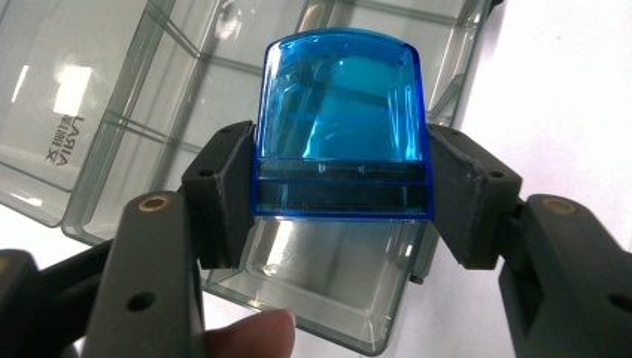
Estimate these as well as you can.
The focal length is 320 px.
how far apart the organizer box at (149, 112) and the small blue translucent box at (343, 124)
11.9 centimeters
Where along the depth axis is the organizer box at (149, 112), counting from the camera?
16.9 centimeters
what is distance of the small blue translucent box at (343, 124) to the camera
10.2 centimeters
what depth is point (346, 284) at
14.8 centimeters
How far does point (213, 215) lie from the point of view of this shot?
7.8 centimeters
the depth at point (386, 306)?
14.5 centimeters
